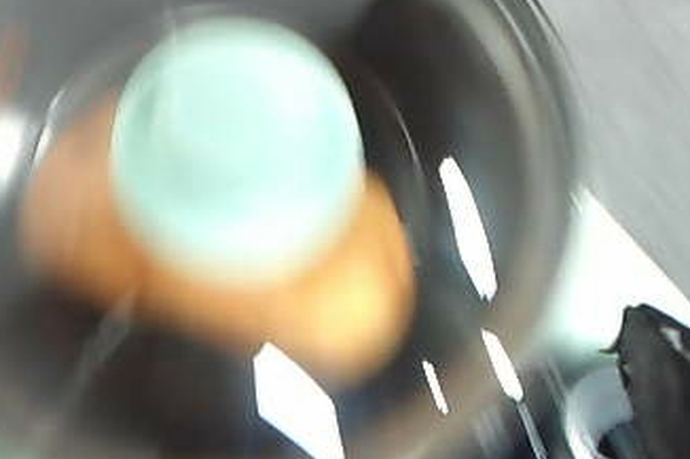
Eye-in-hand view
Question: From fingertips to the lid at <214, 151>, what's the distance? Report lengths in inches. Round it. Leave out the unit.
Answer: 2

